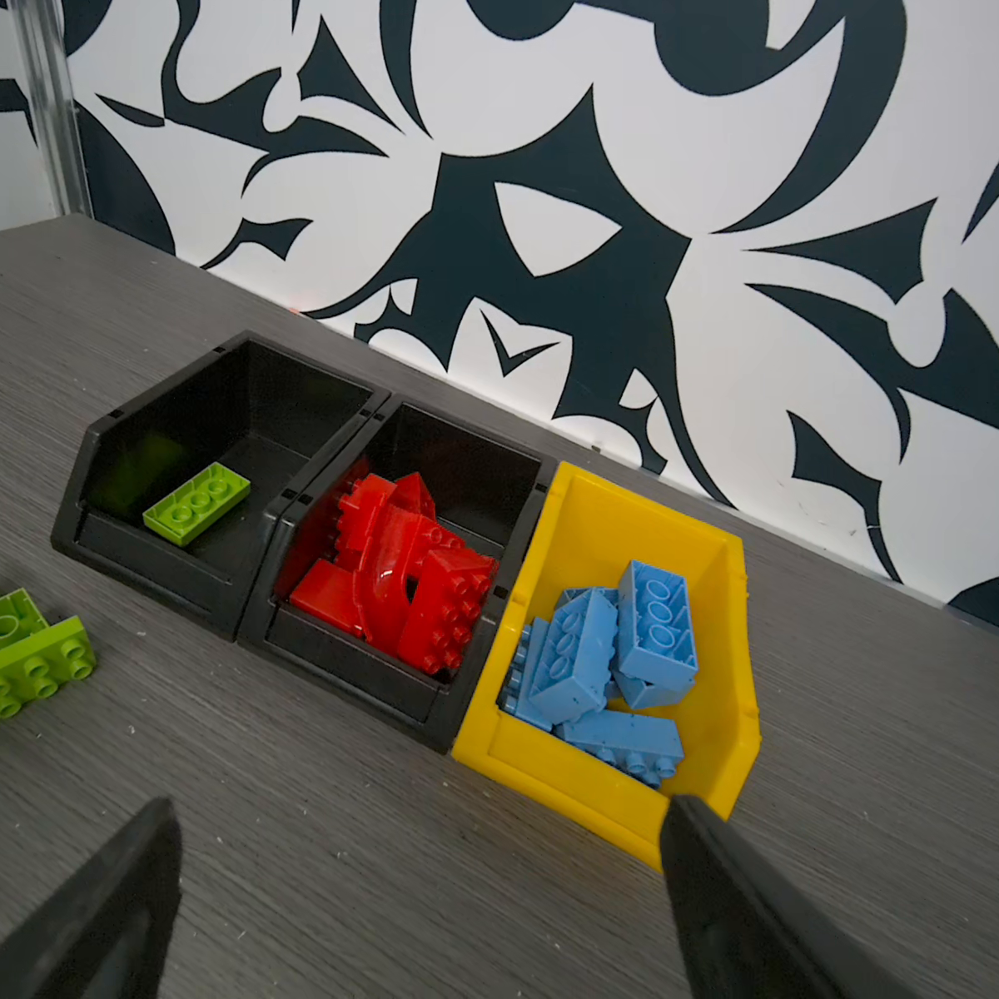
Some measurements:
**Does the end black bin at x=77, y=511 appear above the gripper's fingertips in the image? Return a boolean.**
True.

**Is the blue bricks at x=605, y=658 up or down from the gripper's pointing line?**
Down.

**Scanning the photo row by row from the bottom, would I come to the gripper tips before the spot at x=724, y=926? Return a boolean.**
False.

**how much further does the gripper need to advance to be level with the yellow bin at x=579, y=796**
10.9 cm.

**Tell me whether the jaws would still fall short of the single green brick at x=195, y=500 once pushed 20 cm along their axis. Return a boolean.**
True

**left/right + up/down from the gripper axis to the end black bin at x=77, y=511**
Left 20.0 cm, down 5.4 cm.

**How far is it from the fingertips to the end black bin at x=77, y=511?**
29.5 cm.

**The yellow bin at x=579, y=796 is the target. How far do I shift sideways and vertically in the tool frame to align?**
Right 6.3 cm, down 13.6 cm.

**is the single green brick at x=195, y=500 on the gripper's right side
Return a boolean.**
False

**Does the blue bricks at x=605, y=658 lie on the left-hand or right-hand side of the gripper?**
Right.

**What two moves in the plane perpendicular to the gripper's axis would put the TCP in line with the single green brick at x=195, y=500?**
Left 16.2 cm, down 7.6 cm.

